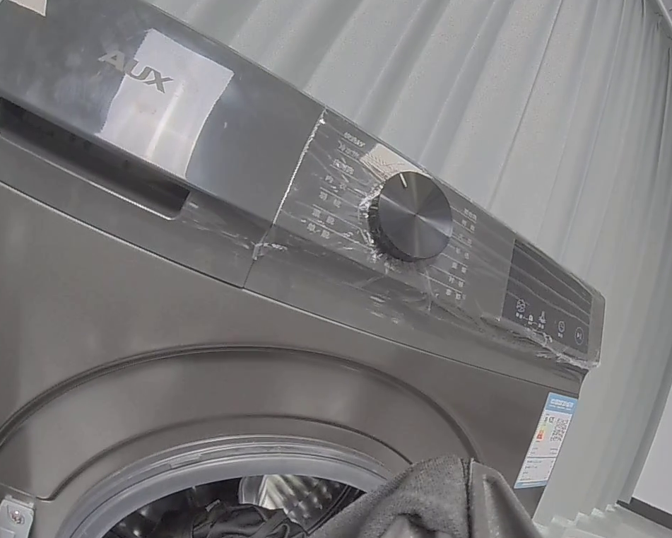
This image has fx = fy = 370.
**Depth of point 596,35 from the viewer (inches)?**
43.4 in

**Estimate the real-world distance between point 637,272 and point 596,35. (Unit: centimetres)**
110.6 cm

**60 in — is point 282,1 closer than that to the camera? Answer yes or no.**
yes

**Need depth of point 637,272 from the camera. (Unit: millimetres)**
1320 mm

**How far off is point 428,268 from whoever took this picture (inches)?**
9.6 in

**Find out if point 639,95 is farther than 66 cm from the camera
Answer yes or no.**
yes

